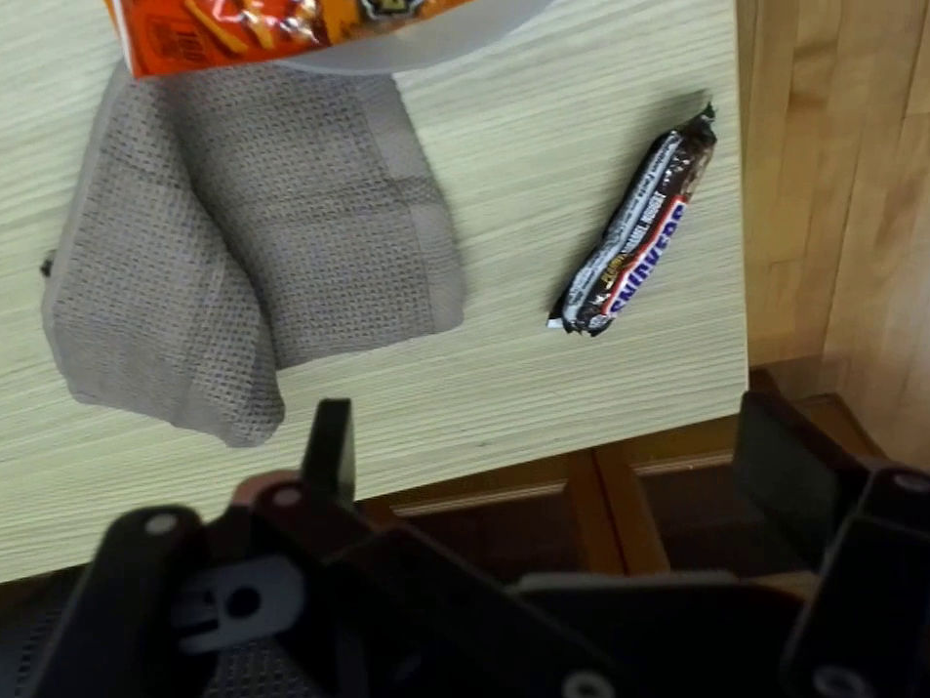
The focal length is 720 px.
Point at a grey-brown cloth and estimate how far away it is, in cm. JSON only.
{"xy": [255, 257], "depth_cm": 37.5}
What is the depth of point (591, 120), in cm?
34.2
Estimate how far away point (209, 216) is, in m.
0.339
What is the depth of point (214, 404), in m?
0.378
